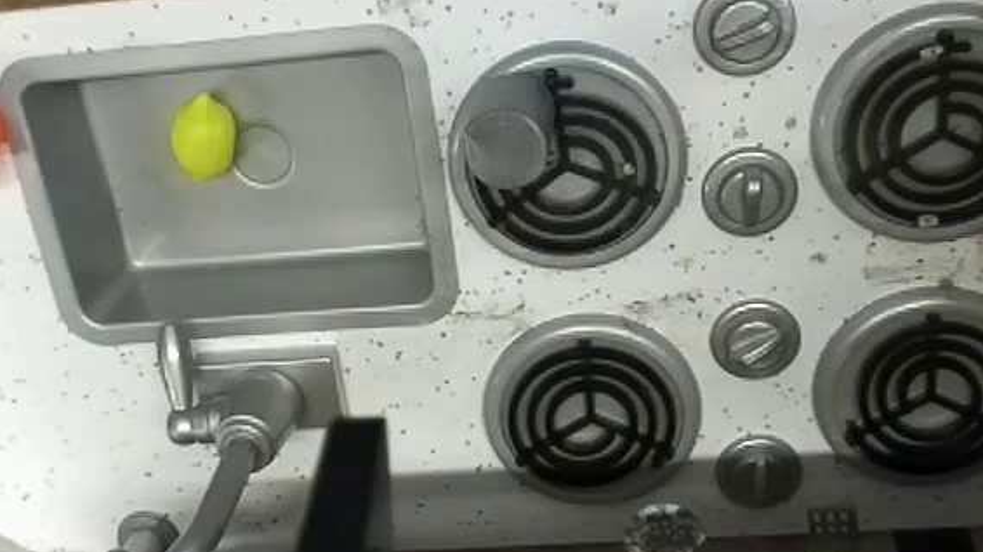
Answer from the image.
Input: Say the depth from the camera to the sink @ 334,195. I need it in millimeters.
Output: In this image, the depth of the sink @ 334,195 is roughly 801 millimeters.
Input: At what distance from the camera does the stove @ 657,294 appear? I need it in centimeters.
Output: The stove @ 657,294 is at a depth of 74.3 centimeters.
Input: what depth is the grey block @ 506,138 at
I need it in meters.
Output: From the viewpoint of this photo, the grey block @ 506,138 is 0.626 meters away.
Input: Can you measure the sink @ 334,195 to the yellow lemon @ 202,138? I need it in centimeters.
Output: The Euclidean distance from the sink @ 334,195 to the yellow lemon @ 202,138 measures 8.8 centimeters.
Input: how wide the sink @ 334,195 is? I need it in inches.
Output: The sink @ 334,195 has a width of 9.6 inches.
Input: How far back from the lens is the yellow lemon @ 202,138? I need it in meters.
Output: Measured from the camera, the yellow lemon @ 202,138 is 0.765 meters away.
